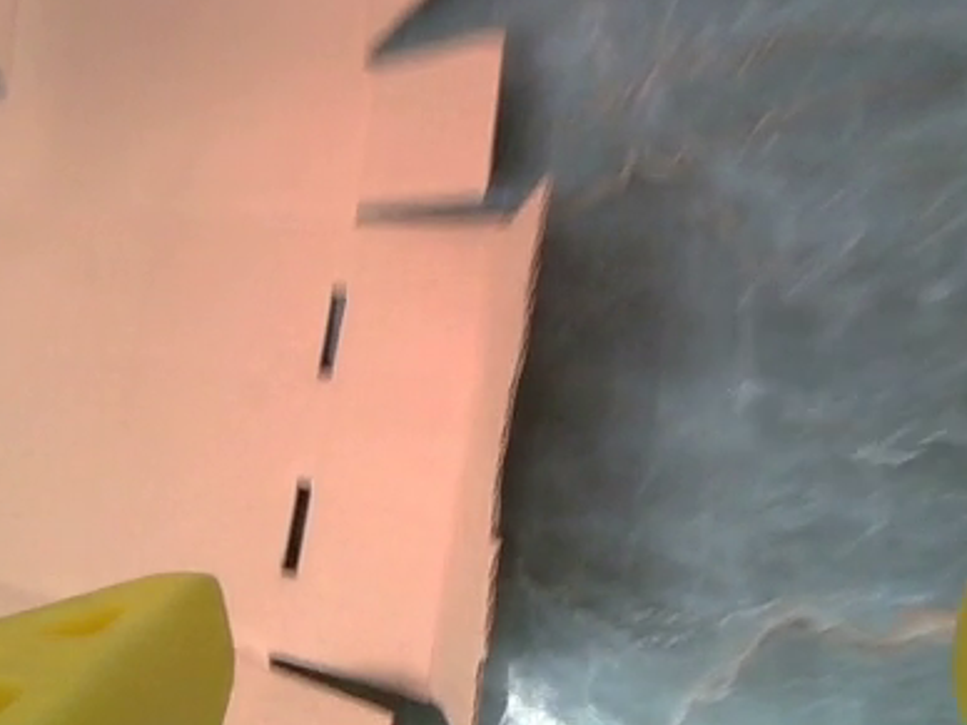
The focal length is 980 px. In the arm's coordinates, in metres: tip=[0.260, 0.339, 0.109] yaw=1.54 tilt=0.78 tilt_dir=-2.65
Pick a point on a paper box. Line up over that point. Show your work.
Paper box: pixel (125, 340)
Going straight down, the gripper lands at: (822, 539)
Error right in the picture ≈ -0.181 m
Error up in the picture ≈ 0.043 m
Picture right, in the arm's axes = (cos(yaw), sin(yaw)) = (cos(1.54), sin(1.54)) = (0.031, 1.000)
Picture up, in the arm's axes = (-sin(yaw), cos(yaw)) = (-1.000, 0.031)
Move = error right × picture right + error up × picture up = -0.181 × (0.031, 1.000) + 0.043 × (-1.000, 0.031) = (-0.049, -0.180) m
Target = tip + move = (0.260, 0.339) + (-0.049, -0.180) = (0.211, 0.159) m
Length of the move = √((-0.049)² + (-0.180)²) = 0.187 m
Lined up to begin with (within 0.02 m)? 0.187 ≥ 0.02, so no
